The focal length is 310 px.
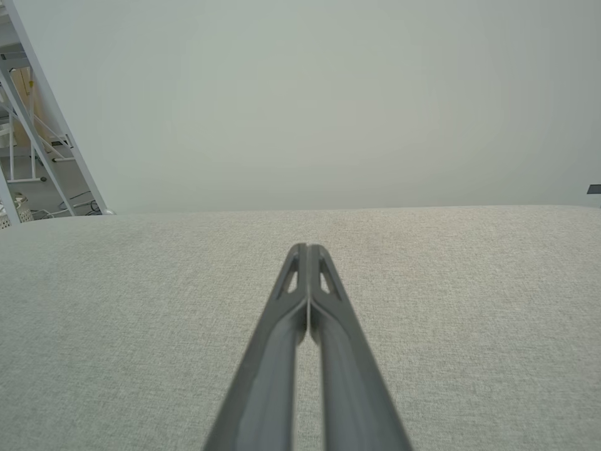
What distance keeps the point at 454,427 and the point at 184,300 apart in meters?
0.242

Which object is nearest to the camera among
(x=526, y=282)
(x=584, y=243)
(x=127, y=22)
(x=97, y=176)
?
(x=526, y=282)

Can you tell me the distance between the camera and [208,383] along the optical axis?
22.4 cm

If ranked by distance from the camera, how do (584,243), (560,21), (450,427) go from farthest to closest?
(560,21), (584,243), (450,427)

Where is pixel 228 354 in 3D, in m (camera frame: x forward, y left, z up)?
(0.243, 0.057, -0.102)

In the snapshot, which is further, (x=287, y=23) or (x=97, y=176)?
(x=97, y=176)

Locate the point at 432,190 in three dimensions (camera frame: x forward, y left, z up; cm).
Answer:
(63.4, -27.4, 7.3)

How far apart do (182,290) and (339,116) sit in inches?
17.24

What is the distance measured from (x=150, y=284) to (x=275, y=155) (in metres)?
0.407

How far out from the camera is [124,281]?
336 millimetres

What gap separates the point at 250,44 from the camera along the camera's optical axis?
1.799ft

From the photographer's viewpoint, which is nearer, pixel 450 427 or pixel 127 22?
pixel 450 427

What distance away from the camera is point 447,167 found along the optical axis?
1.985ft

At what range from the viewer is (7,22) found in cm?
73.0

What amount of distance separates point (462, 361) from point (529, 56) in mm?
523

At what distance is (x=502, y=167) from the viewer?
0.585 meters

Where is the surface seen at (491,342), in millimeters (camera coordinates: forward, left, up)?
(230, -144, -88)

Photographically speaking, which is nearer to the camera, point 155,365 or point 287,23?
point 155,365

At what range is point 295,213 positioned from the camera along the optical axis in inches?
17.98

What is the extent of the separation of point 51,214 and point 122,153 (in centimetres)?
115.3

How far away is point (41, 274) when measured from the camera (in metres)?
0.370

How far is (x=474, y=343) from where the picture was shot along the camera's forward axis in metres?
0.230

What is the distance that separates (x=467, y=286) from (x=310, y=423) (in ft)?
0.606
